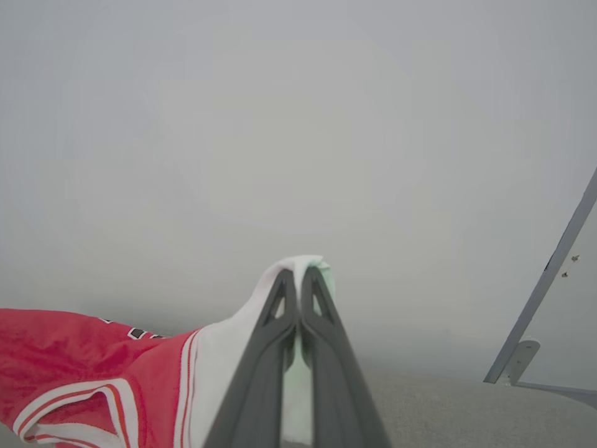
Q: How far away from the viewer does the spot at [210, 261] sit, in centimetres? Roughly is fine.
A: 60 centimetres
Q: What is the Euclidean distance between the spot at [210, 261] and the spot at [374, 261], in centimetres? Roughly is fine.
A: 30 centimetres
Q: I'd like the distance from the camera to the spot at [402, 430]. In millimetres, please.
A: 422 millimetres
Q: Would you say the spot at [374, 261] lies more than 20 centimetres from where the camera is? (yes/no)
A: Yes
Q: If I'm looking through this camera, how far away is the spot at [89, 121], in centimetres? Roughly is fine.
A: 47 centimetres
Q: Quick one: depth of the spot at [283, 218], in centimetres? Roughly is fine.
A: 52 centimetres
